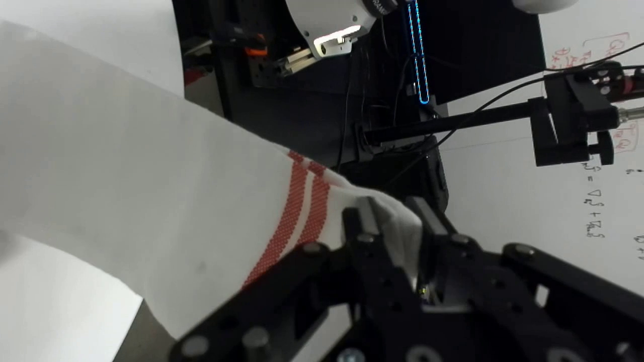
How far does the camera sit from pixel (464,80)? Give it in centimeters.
84.0 centimetres.

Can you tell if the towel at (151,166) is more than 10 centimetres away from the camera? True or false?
True.

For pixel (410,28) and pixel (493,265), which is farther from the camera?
Pixel (410,28).

